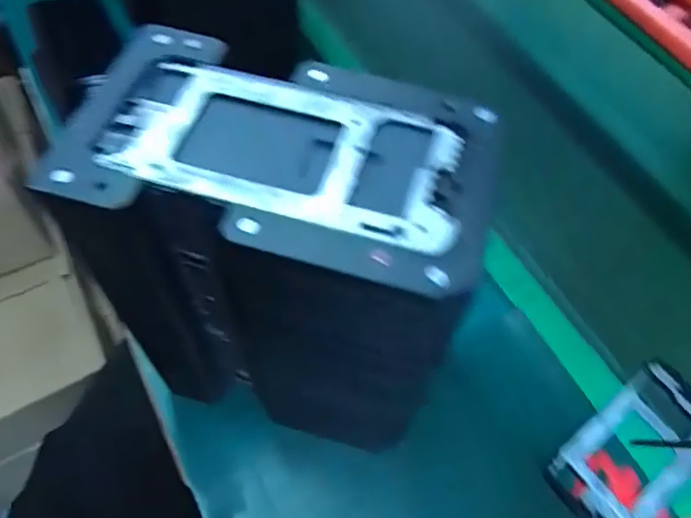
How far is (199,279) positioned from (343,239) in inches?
4.59

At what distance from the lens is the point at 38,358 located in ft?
2.643

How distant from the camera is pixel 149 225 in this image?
0.264 m

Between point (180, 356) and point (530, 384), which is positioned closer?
point (180, 356)

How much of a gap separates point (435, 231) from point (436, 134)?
2.17 inches

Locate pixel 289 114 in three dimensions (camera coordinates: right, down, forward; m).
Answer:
(-0.026, -0.068, 0.264)

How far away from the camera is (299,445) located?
497 mm

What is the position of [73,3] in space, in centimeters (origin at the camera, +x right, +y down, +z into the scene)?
(-30.0, -28.2, 62.5)

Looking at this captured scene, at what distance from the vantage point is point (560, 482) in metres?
0.421

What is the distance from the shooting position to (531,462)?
19.23 inches

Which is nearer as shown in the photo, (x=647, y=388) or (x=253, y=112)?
(x=253, y=112)

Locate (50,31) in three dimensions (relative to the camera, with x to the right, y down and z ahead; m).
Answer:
(-0.343, -0.265, 0.659)

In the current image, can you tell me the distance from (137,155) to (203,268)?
0.072 meters

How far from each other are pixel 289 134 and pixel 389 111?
49 millimetres

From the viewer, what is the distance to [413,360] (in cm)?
27.9

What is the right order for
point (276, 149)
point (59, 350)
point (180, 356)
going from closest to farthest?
point (276, 149) → point (180, 356) → point (59, 350)

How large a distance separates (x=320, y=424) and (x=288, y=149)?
232 mm

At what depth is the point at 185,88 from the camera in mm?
268

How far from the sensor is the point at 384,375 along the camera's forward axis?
29.6 centimetres

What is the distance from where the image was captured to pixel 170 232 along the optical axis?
0.271m

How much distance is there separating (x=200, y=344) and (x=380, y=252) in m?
0.191

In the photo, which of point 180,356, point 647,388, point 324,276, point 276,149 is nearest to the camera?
point 324,276
